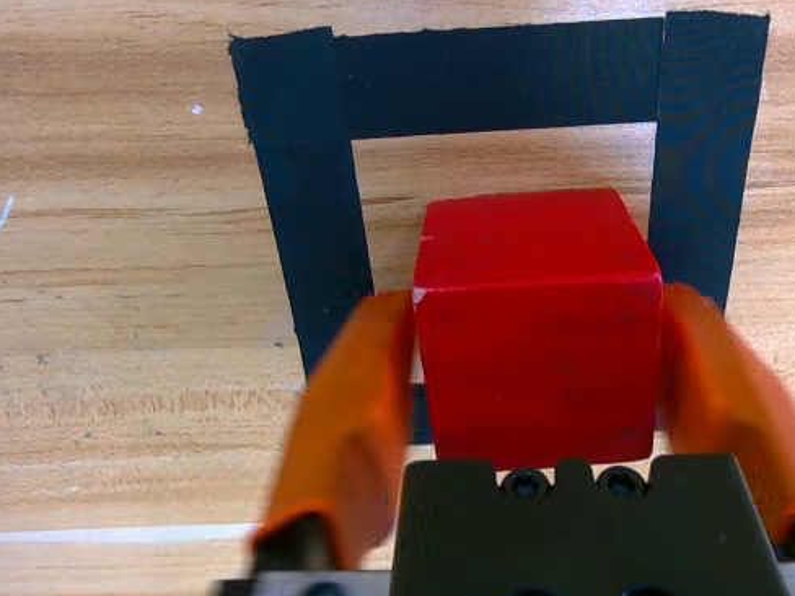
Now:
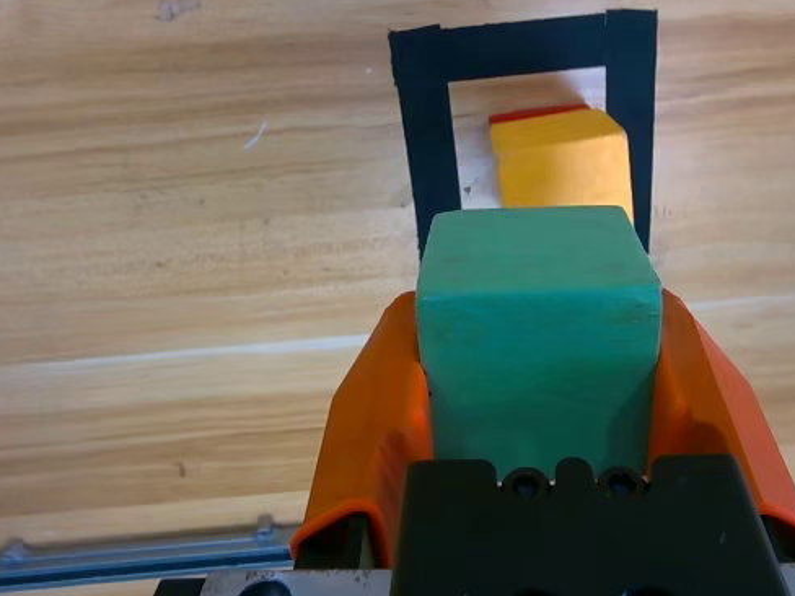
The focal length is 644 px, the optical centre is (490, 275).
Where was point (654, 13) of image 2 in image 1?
[762, 22]
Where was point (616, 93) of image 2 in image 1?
[673, 173]
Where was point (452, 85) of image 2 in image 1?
[359, 145]
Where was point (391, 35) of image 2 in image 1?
[235, 44]
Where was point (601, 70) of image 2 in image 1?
[649, 130]
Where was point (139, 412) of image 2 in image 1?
out of view
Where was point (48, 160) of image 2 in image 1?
out of view
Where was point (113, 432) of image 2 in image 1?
out of view
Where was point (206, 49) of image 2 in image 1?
out of view
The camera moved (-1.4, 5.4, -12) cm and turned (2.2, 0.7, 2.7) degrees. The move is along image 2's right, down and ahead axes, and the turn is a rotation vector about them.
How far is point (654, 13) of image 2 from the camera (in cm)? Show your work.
Match in image 1: (762, 22)
Lens distortion: small
With the camera's turn undone = (762, 22) rotated by (-2.2, -0.7, -2.7) degrees = (738, 39)
Shift in x = 738 - 654 = 84 px
Pixels from centre = 738 - 490 = 248 px
Depth = (focal length * move right - pixels from centre * move ahead) / shift = (644 * (-1.4) - 248 * (-12)) / 84 = (-901.6 - (-2976)) / 84 = 2074.4 / 84 = 24.7 cm
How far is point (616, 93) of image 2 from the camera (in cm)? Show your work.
Match in image 1: (673, 173)
Lens distortion: small
With the camera's turn undone = (673, 173) rotated by (-2.2, -0.7, -2.7) degrees = (659, 190)
Shift in y = 190 - 93 = 97 px
Pixels from centre = 190 - 275 = -85 px
Depth = (focal length * move down - pixels from centre * move ahead) / shift = (644 * 5.4 - (-85) * (-12)) / 97 = (3477.6 - 1020) / 97 = 2457.6 / 97 = 25.3 cm
